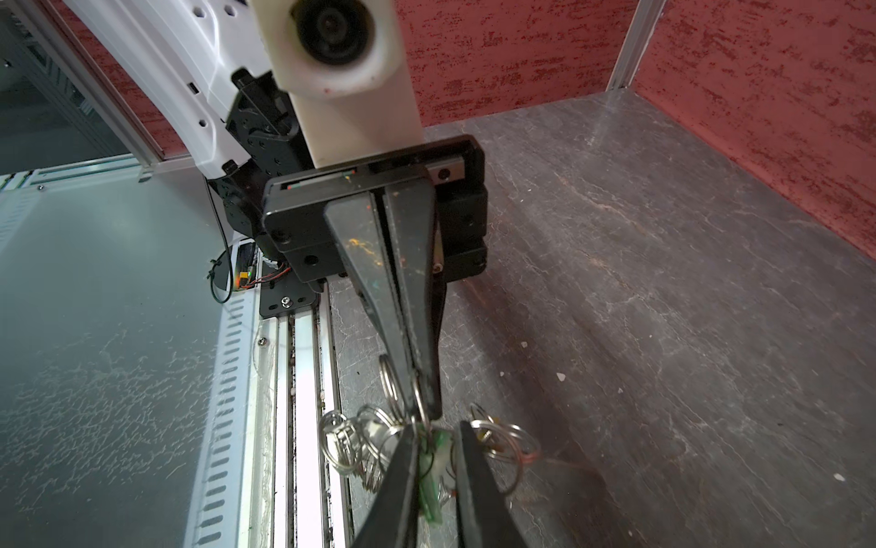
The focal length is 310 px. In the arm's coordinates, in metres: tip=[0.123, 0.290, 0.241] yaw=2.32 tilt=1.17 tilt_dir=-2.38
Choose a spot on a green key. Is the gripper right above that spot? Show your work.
Green key: pixel (429, 478)
Where the gripper would land: (429, 441)
Offset right in the picture ≈ 0.000 m
Offset up in the picture ≈ -0.011 m
Picture right, in the arm's axes = (cos(yaw), sin(yaw)) = (cos(2.32), sin(2.32)) = (-0.681, 0.732)
Picture up, in the arm's axes = (-sin(yaw), cos(yaw)) = (-0.732, -0.681)
Move = offset right × picture right + offset up × picture up = 0.000 × (-0.681, 0.732) + (-0.011) × (-0.732, -0.681) = (0.008, 0.007) m
Goal = tip + move = (0.123, 0.290) + (0.008, 0.007) = (0.131, 0.297) m
Length of the move = √(0.008² + 0.007²) = 0.011 m
Lined up (within 0.02 m)? 0.011 < 0.02, so yes
